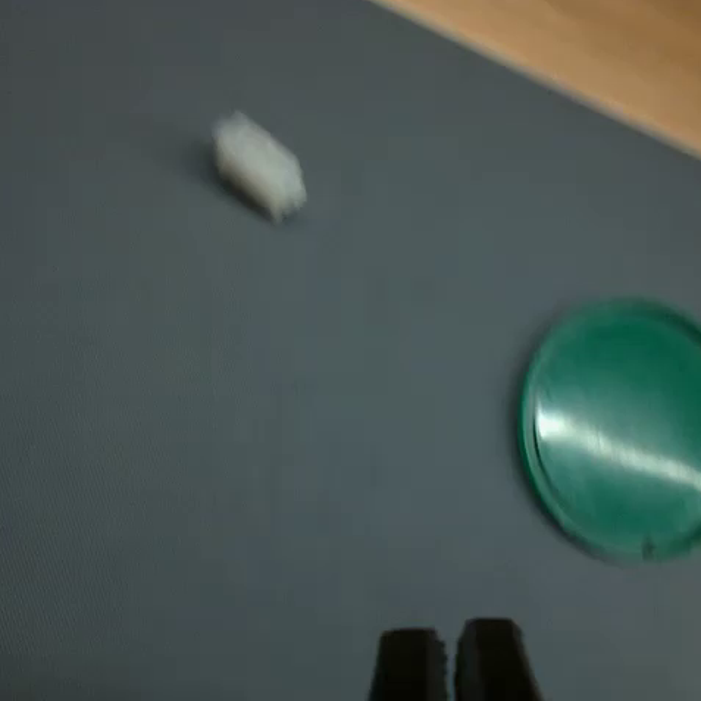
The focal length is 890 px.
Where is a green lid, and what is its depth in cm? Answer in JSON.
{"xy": [638, 415], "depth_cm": 31.6}
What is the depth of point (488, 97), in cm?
32.9
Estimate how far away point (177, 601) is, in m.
0.267
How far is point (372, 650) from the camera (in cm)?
27.9
